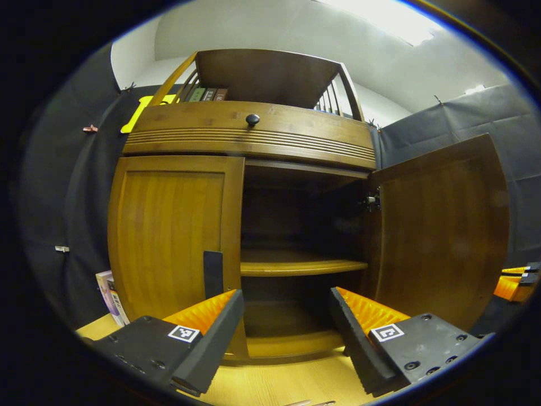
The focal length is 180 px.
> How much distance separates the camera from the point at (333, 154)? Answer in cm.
Roughly 33.7 cm.
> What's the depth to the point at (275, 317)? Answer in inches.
The depth is 20.5 in.
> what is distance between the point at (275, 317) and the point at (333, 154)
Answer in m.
Close to 0.611 m.
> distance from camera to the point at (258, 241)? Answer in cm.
About 64.8 cm.
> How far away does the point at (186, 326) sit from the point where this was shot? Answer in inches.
3.0 in.
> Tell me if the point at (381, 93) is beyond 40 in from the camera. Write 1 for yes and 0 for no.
1
